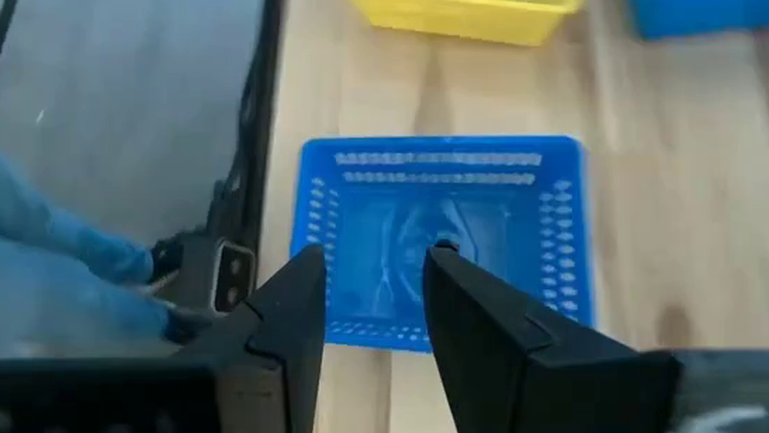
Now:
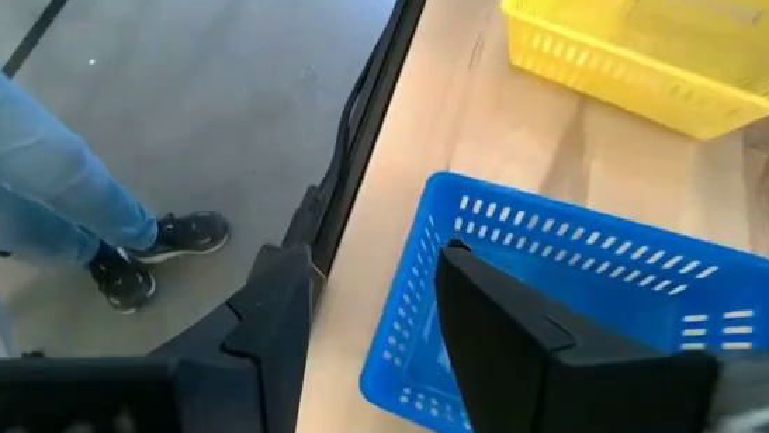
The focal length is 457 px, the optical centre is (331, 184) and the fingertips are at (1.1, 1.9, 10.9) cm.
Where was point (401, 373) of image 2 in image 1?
[331, 310]
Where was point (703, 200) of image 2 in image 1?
[544, 97]
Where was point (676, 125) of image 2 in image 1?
[511, 40]
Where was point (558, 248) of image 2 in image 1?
[423, 172]
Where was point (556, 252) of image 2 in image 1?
[422, 176]
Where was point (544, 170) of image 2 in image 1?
[415, 109]
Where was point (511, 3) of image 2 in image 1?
out of view
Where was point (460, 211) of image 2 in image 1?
[340, 165]
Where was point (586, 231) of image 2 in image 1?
[441, 154]
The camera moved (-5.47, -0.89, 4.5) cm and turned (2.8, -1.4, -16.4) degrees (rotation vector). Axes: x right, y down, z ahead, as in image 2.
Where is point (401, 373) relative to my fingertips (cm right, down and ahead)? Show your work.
Match in image 1: (331, 310)
Lens distortion: small
Corrected for the turn = (331, 310) rotated by (-2.8, 1.4, 16.4) degrees = (303, 330)
Parallax in x = 303 - 401 = -98 px
Pixels from centre = 303 - 331 = -28 px
Depth = (focal length × move right - pixels from centre × move ahead) / parallax = (457 × (-5.47) - (-28) × 4.5) / (-98) = (-2499.79 - (-126)) / (-98) = -2373.79 / (-98) = 24.2 cm
Right of the camera = (x - centre x) × depth / focal length = (401 - 331) × 24.2 / 457 = 3.7 cm
Down from the camera = (y - centre y) × depth / focal length = (373 - 184) × 24.2 / 457 = 10.0 cm
From the fingertips = (right, down, depth) - fingertips = (3.7, 10.0, 24.2) - (1.1, 1.9, 10.9) = (2.6, 8.1, 13.3) cm
Would the fingertips close on that exact spot? no
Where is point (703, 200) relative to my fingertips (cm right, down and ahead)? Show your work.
Match in image 1: (544, 97)
Lens distortion: small
Corrected for the turn = (544, 97) rotated by (-2.8, 1.4, 16.4) degrees = (569, 184)
Parallax in x = 569 - 703 = -134 px
Pixels from centre = 569 - 331 = 238 px
Depth = (focal length × move right - pixels from centre × move ahead) / parallax = (457 × (-5.47) - 238 × 4.5) / (-134) = (-2499.79 - 1071) / (-134) = -3570.79 / (-134) = 26.6 cm
Right of the camera ≈ 22.0 cm
Down from the camera ≈ 0.9 cm
From the fingertips = (right, down, depth) - fingertips = (22.0, 0.9, 26.6) - (1.1, 1.9, 10.9) = (20.9, -1.0, 15.7) cm
Would the fingertips close on that exact spot? no
